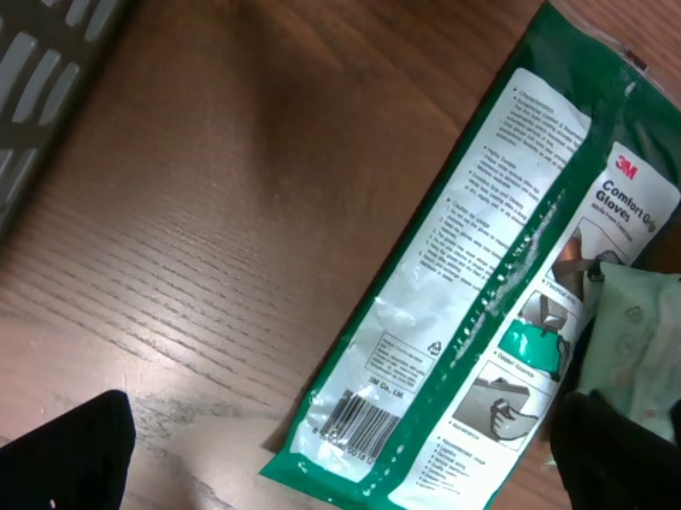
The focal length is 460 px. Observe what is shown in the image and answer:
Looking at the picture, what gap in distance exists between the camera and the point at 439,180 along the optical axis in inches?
9.71

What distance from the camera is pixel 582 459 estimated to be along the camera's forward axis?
8.4cm

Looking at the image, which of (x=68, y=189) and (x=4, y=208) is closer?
(x=4, y=208)

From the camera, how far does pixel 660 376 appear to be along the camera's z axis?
252 mm

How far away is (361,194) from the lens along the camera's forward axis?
24.7 centimetres

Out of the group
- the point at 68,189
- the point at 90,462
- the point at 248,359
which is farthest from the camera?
the point at 248,359

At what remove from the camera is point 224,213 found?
0.778 ft

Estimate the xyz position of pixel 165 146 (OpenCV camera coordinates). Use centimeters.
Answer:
(-8.7, -5.4, 22.8)

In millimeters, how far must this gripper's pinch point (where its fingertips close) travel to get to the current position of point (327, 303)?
159

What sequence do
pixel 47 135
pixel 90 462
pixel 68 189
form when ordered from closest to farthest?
pixel 90 462
pixel 47 135
pixel 68 189

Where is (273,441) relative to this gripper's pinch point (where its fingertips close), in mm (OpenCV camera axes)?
(-37, 72, 166)

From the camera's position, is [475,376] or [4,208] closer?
[4,208]

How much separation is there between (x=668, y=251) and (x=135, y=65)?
1.052 ft

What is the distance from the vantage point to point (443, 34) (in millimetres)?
241

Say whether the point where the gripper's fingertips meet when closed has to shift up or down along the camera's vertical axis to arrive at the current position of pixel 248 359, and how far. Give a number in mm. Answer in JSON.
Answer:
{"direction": "down", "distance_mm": 23}

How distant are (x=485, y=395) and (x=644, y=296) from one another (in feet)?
0.34

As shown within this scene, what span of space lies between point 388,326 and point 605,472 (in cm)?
17.4

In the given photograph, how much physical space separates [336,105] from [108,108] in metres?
0.11

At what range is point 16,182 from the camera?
18.5 cm

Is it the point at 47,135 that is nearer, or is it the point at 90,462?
the point at 90,462

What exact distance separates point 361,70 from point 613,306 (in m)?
0.19

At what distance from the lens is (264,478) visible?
0.26 meters

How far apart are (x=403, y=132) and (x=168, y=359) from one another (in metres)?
0.17

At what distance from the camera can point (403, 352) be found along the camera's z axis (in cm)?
25.2

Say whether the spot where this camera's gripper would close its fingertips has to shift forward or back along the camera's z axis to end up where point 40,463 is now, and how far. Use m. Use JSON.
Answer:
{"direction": "back", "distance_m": 0.025}

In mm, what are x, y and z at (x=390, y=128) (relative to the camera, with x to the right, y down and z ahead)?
(27, -67, 244)

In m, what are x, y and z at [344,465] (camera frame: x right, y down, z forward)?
(0.002, 0.117, 0.256)
